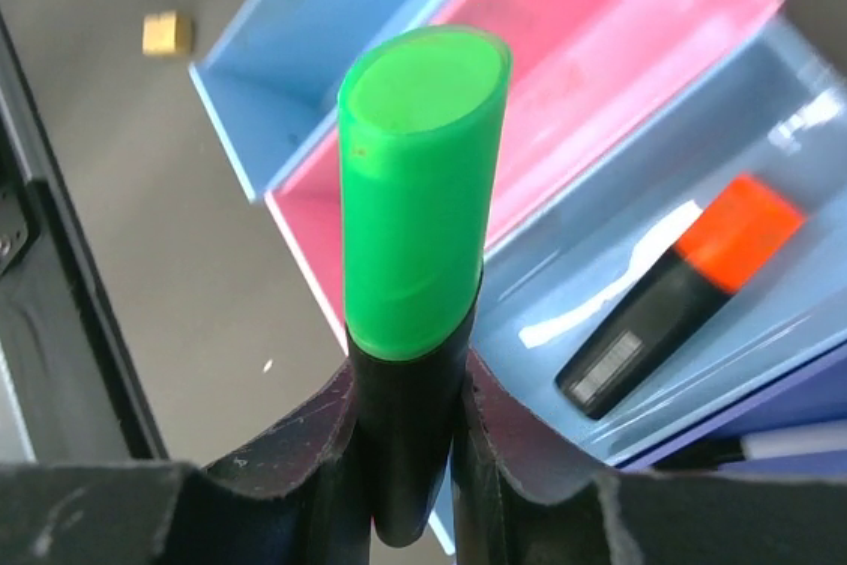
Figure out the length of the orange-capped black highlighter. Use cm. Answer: about 10.3 cm
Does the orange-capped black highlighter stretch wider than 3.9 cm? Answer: nope
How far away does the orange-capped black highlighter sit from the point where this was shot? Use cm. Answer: about 19.6 cm
